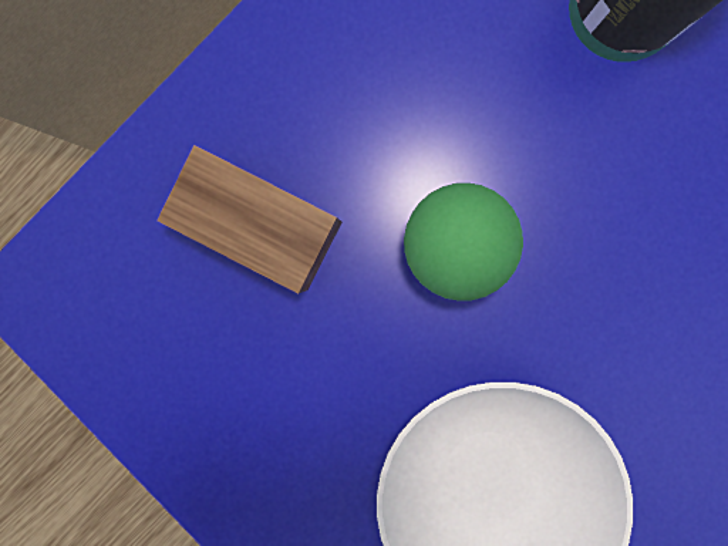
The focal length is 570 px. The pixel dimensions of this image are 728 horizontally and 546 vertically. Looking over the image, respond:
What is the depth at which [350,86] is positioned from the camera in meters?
0.357

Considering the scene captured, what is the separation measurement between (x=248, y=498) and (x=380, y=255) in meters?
0.178

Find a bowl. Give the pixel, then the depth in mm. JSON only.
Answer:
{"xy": [504, 474], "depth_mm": 353}

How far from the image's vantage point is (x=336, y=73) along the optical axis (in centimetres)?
35.8

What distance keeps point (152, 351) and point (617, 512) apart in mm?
293

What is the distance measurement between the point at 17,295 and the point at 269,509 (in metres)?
0.216

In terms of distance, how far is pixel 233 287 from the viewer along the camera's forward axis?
0.364m

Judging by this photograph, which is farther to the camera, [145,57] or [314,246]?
[145,57]

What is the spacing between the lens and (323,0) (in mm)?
357

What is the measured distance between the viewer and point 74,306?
0.369 meters

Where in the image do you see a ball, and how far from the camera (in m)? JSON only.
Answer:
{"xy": [464, 242], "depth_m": 0.289}

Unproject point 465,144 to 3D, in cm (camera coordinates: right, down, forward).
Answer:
(6.4, -8.0, 35.4)

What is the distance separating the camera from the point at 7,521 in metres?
1.127

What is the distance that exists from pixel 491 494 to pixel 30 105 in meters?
0.756

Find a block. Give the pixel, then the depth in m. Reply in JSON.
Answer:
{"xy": [249, 221], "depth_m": 0.326}

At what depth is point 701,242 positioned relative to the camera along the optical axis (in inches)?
13.68

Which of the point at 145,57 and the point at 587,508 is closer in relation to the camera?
the point at 587,508

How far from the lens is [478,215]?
29.1 cm

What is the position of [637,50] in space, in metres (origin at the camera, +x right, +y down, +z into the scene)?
(0.159, -0.129, 0.329)

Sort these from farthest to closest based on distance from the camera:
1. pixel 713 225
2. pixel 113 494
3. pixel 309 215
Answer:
1. pixel 113 494
2. pixel 713 225
3. pixel 309 215
